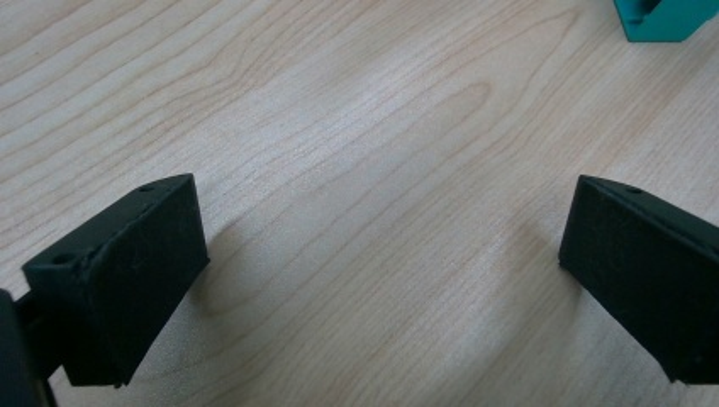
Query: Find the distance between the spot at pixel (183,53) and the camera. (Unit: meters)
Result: 0.119 meters.
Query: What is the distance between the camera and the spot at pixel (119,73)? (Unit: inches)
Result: 4.6 inches.
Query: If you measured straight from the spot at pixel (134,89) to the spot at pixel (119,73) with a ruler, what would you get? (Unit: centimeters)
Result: 0.9 centimeters.
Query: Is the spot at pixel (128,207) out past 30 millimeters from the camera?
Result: Yes.
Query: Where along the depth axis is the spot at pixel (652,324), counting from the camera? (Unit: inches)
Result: 2.5 inches.
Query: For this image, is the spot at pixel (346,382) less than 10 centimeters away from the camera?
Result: Yes.
